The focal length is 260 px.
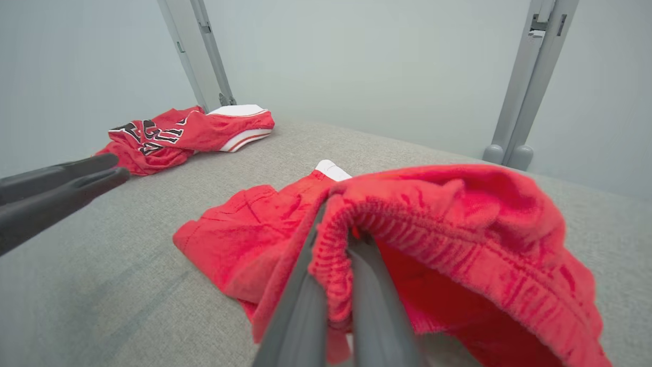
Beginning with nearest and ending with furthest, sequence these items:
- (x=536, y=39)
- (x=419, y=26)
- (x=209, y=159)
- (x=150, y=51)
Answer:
(x=209, y=159), (x=536, y=39), (x=419, y=26), (x=150, y=51)

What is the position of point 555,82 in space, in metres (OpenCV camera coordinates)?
(0.421, -0.185, 0.460)

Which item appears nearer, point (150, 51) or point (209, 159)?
point (209, 159)

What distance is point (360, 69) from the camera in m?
0.66

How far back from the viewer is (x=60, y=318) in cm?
22.2

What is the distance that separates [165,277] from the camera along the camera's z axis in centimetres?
23.1

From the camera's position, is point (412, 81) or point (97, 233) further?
point (412, 81)

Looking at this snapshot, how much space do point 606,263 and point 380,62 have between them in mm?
560

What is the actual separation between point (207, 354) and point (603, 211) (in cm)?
37.2

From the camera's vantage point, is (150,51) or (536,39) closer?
(536,39)

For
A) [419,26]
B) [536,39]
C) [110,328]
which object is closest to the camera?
[110,328]

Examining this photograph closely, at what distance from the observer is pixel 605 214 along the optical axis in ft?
0.79

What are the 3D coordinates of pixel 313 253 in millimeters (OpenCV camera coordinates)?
(-3, 19, 70)

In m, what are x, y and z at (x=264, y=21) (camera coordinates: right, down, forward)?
(-0.174, -0.463, 0.749)

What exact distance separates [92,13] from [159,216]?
28.86 inches

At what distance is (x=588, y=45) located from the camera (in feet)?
1.33

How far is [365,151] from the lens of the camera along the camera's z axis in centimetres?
36.8

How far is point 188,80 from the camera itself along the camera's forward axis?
2.990 ft

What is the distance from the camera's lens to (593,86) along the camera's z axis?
430 millimetres

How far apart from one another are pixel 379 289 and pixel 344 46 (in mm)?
694

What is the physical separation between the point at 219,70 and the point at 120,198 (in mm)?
776

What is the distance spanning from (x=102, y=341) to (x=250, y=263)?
0.13 m

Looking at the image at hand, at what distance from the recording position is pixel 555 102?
0.48 m
